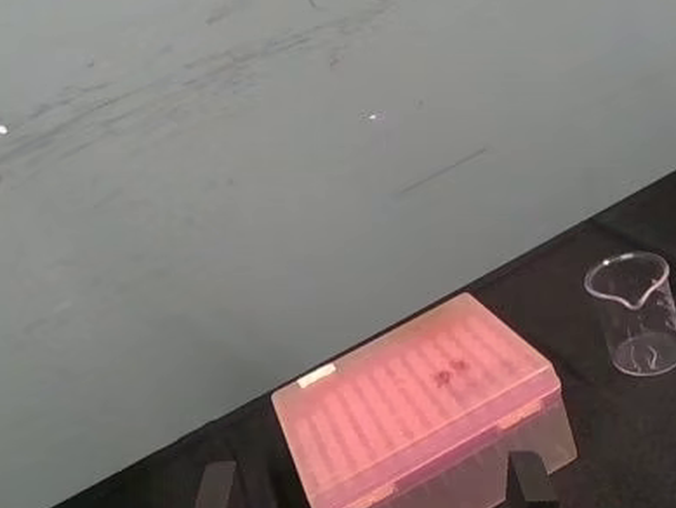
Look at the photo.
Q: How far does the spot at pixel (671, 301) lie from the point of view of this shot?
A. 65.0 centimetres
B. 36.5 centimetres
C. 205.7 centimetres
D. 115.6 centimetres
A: B.
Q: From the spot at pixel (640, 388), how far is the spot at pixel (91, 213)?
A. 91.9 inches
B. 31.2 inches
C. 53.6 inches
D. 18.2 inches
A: D.
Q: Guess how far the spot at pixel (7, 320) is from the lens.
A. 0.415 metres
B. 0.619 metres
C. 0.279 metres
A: B.
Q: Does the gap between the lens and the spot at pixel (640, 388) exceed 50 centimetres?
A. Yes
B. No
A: B.
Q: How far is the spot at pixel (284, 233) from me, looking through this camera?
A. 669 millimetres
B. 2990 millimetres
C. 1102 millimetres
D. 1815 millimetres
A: A.
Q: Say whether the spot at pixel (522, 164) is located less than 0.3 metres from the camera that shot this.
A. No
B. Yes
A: A.
